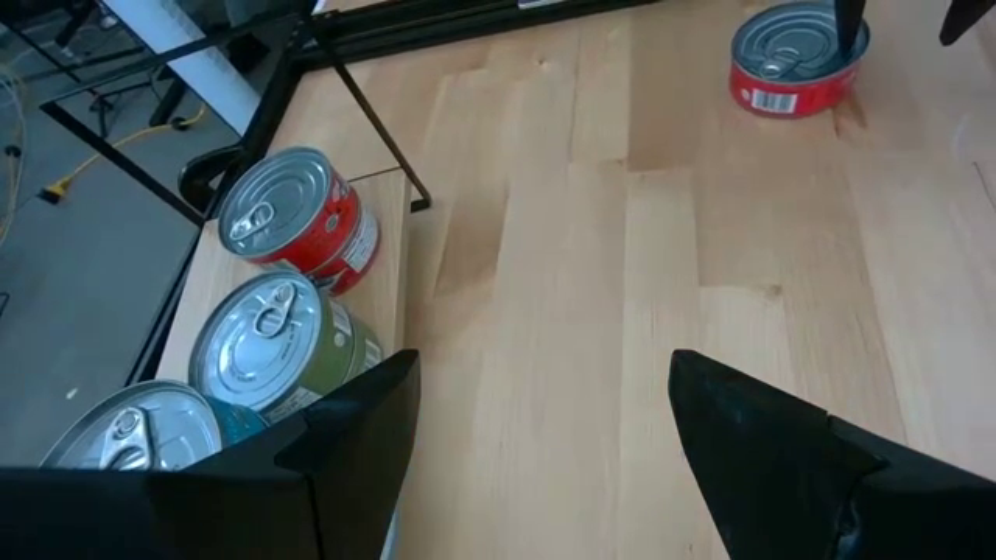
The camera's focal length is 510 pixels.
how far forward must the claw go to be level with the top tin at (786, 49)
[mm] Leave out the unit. 294
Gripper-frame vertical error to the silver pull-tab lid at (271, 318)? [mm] 56 down
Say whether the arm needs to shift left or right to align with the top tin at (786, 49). right
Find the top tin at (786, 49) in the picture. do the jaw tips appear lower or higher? Lower
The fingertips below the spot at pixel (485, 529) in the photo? No
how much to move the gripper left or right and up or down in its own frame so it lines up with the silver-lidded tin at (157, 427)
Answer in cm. 14 left / 6 down
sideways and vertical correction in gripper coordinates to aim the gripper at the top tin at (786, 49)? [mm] 190 right / 91 up
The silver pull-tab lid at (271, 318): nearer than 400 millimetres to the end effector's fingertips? Yes
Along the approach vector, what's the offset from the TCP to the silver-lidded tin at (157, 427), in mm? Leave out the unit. 57
